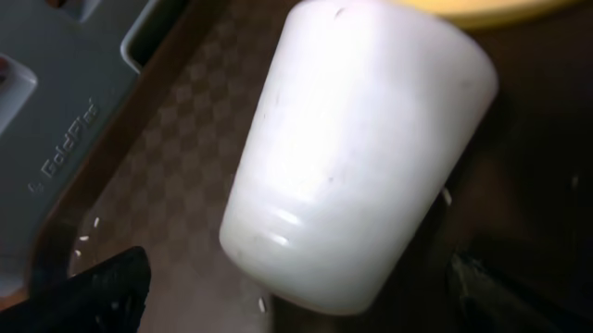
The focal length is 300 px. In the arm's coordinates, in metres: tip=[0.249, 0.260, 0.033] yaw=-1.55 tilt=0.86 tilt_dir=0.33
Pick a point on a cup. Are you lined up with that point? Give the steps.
Cup: pixel (357, 148)
Spot straight below the gripper: (293, 274)
Offset right in the picture: about 0.026 m
Offset up in the picture: about 0.030 m
Picture right, in the arm's axes = (cos(yaw), sin(yaw)) = (cos(-1.55), sin(-1.55)) = (0.021, -1.000)
Picture up, in the arm's axes = (-sin(yaw), cos(yaw)) = (1.000, 0.021)
Move = offset right * picture right + offset up * picture up = 0.026 * (0.021, -1.000) + 0.030 * (1.000, 0.021) = (0.031, -0.025) m
New position = tip + move = (0.249, 0.260) + (0.031, -0.025) = (0.280, 0.235) m
Length of the move = sqrt(0.031^2 + (-0.025)^2) = 0.040 m
Lined up (within 0.02 m)? 0.040 >= 0.02, so no
